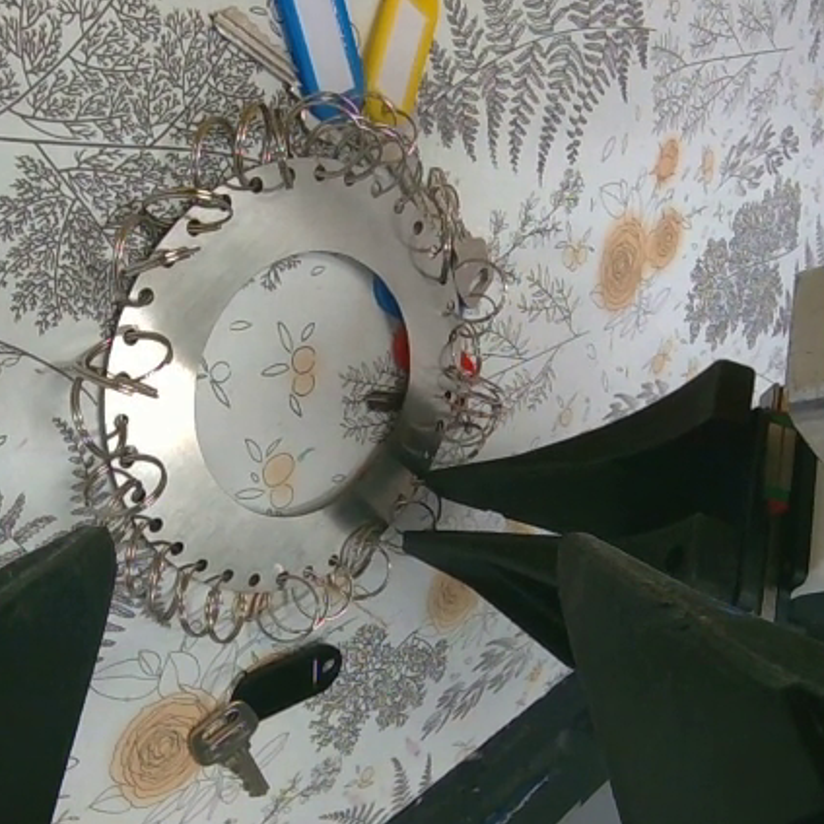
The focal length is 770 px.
Q: Is the silver key @ (220, 739) neither left of the centre nor in the exact middle of the photo? Format: JSON
A: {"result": "no"}
Q: To push the yellow-tagged key @ (397, 57) toward the silver key @ (220, 739), should I put my hand on the right or left side of the yellow-tagged key @ (397, 57), as seen from the camera? Format: JSON
A: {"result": "right"}
